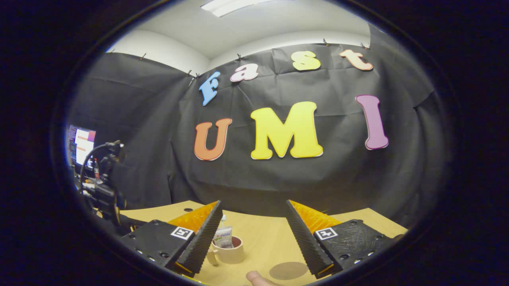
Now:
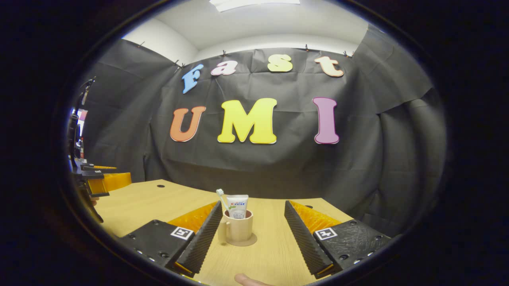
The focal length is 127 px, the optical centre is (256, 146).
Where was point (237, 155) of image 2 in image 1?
[277, 174]
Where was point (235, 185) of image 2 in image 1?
[277, 208]
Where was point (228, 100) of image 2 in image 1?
[257, 108]
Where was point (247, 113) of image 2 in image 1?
[283, 121]
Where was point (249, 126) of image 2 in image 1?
[289, 137]
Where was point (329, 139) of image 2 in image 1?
[380, 143]
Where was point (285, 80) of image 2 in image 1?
[318, 79]
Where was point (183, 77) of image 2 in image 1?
[200, 87]
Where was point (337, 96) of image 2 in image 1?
[376, 92]
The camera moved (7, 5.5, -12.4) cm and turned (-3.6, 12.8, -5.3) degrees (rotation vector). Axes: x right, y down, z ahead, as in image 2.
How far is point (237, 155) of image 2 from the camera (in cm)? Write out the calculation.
Match in image 1: (277, 174)
Lens distortion: too large to triangulate
Depth ~ 72.8 cm
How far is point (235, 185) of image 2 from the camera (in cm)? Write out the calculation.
Match in image 1: (277, 208)
Lens distortion: too large to triangulate
Depth ~ 70.8 cm
